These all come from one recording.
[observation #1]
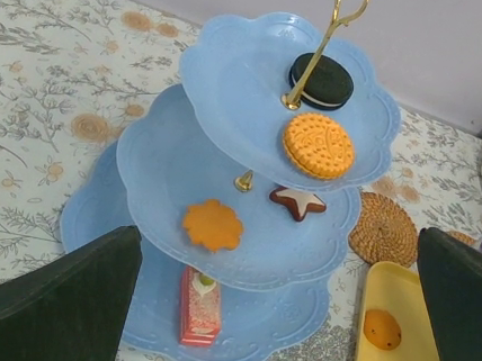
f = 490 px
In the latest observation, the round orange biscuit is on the right.
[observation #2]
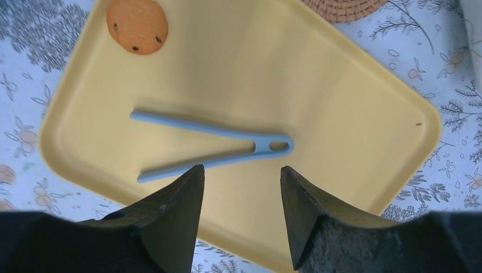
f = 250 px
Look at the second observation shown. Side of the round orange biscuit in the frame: left.
